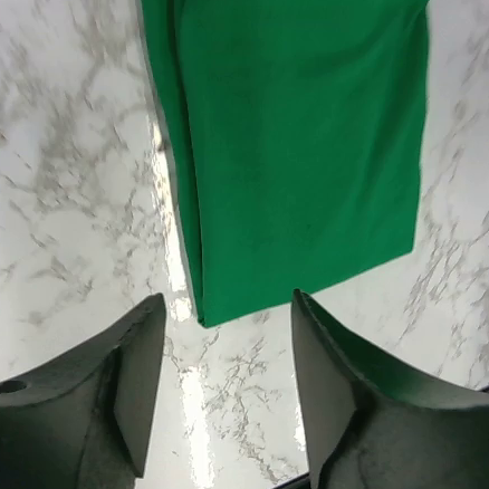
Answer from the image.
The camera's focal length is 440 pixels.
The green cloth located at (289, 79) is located 127mm from the end effector's fingertips.
